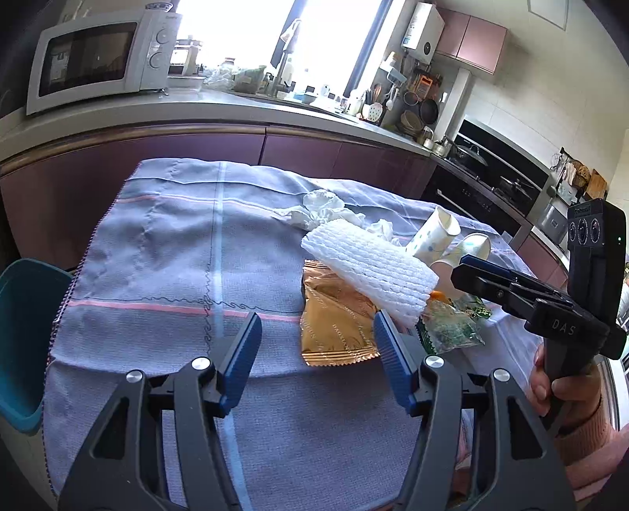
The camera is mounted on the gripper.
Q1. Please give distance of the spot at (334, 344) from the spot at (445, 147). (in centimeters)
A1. Straight line: 206.4 centimeters.

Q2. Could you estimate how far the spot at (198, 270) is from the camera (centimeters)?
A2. Looks like 17.4 centimeters.

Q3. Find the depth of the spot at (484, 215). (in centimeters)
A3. I'd say 138.0 centimeters.

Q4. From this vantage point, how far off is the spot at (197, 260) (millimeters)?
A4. The spot at (197, 260) sits about 181 millimeters away.

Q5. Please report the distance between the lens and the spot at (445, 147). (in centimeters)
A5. Roughly 165.8 centimeters from the viewpoint.

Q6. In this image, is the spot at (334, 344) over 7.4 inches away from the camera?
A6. nope

